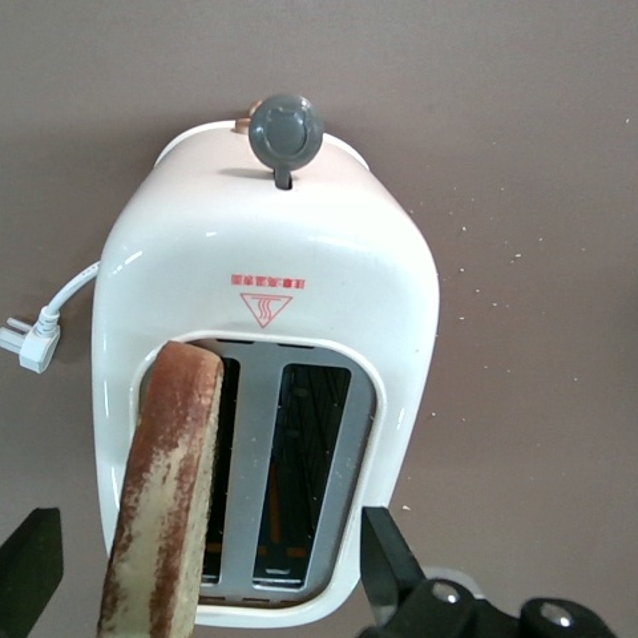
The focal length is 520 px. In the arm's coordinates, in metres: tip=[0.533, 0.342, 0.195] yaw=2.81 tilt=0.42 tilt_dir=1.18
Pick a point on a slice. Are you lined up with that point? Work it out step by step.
Slice: pixel (150, 594)
Going straight down, the gripper lands at: (214, 496)
Error right in the image: about -0.011 m
Error up in the image: about 0.019 m (measured parallel to the ground, though from here the point appears below the landing spot)
Image right, in the arm's axes = (cos(yaw), sin(yaw)) = (cos(2.81), sin(2.81)) = (-0.946, 0.326)
Image up, in the arm's axes = (-sin(yaw), cos(yaw)) = (-0.326, -0.946)
Move = error right * image right + error up * image up = -0.011 * (-0.946, 0.326) + 0.019 * (-0.326, -0.946) = (0.004, -0.022) m
New position = tip + move = (0.533, 0.342) + (0.004, -0.022) = (0.537, 0.320) m
Length of the move = sqrt(0.004^2 + (-0.022)^2) = 0.022 m
Lined up (within 0.02 m)? 0.022 >= 0.02, so no
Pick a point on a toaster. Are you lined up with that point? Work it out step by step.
Toaster: pixel (259, 249)
Going straight down, the gripper lands at: (214, 496)
Error right in the image: about 0.016 m
Error up in the image: about 0.075 m
Image right, in the arm's axes = (cos(yaw), sin(yaw)) = (cos(2.81), sin(2.81)) = (-0.946, 0.326)
Image up, in the arm's axes = (-sin(yaw), cos(yaw)) = (-0.326, -0.946)
Move = error right * image right + error up * image up = 0.016 * (-0.946, 0.326) + 0.075 * (-0.326, -0.946) = (-0.040, -0.066) m
New position = tip + move = (0.533, 0.342) + (-0.040, -0.066) = (0.493, 0.276) m
Length of the move = sqrt((-0.040)^2 + (-0.066)^2) = 0.077 m
Lined up (within 0.02 m)? 0.077 >= 0.02, so no
